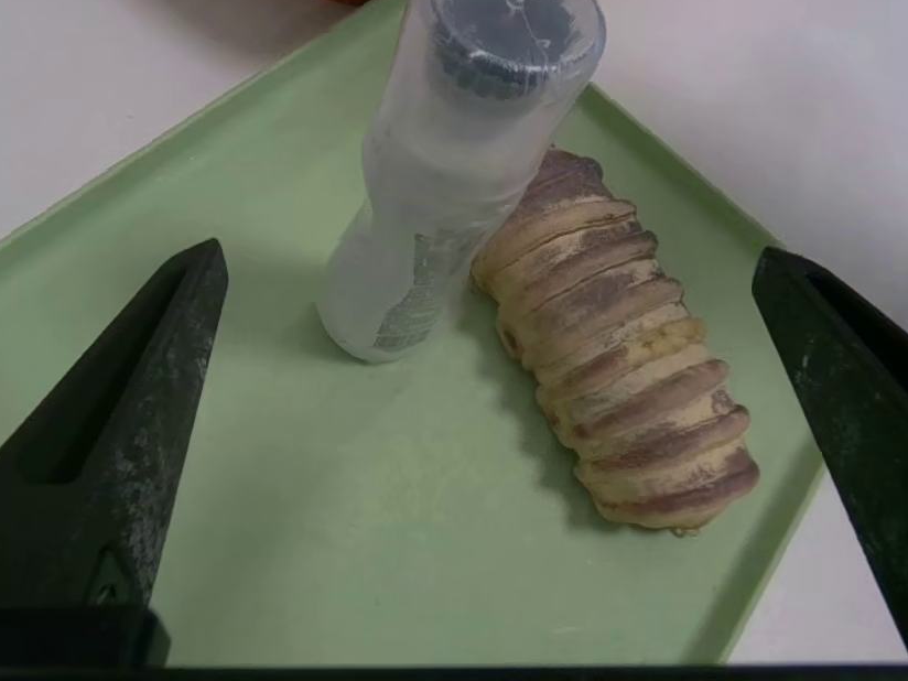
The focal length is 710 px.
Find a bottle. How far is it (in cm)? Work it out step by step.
Pixel: (444, 175)
Edges: (371, 129), (533, 179)
Apparent size = √((533 - 371)² + (179 - 129)²) = 170 px
Physical size ≈ 3.8 cm
Depth = focal length × physical size / apparent size = 710 × 3.8 / 170 = 15.9 cm
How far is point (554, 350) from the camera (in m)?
0.242
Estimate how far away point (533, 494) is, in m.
0.250
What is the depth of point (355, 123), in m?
0.298
